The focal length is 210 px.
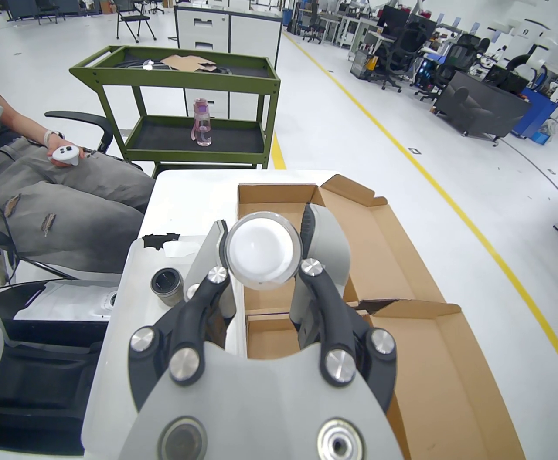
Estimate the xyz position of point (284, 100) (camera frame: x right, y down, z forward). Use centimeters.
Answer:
(15.9, -147.4, 248.8)

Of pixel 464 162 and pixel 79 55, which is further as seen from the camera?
pixel 79 55

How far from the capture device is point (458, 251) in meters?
1.350

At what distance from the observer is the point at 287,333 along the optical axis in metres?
0.385

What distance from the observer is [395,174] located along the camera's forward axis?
5.917ft

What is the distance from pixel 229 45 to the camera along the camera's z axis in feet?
4.577

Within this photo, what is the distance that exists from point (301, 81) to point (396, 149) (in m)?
1.808

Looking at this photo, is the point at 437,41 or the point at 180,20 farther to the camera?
the point at 437,41

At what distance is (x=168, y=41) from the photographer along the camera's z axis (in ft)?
10.902

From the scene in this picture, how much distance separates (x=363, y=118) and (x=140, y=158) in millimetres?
2526

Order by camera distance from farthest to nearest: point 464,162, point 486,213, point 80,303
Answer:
point 464,162, point 486,213, point 80,303

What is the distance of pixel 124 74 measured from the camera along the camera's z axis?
25.26 inches

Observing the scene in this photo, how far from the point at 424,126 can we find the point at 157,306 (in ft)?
11.530

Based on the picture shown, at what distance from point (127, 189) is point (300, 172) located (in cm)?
55.9

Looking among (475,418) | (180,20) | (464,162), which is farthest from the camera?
(464,162)

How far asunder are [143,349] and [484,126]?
162.13 inches

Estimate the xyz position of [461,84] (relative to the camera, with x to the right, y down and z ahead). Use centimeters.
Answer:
(259.7, -187.2, 256.1)

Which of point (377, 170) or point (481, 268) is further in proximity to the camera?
point (377, 170)

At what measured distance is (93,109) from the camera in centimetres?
186.2

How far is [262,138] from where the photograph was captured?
1.135 metres

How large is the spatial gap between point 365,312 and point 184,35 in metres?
1.901

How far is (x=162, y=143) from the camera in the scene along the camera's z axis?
1.006 meters

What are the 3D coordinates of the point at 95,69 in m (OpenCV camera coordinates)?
(-0.556, -0.483, 0.609)
